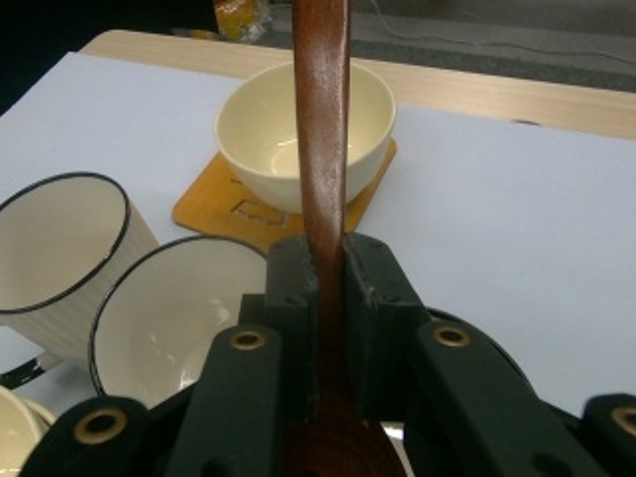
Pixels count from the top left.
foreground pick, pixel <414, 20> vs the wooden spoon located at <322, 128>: wooden spoon located at <322, 128>
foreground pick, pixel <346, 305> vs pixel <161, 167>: pixel <346, 305>
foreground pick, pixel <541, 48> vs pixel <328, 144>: pixel <328, 144>
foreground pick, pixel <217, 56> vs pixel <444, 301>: pixel <444, 301>
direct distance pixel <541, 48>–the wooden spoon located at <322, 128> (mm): 1702
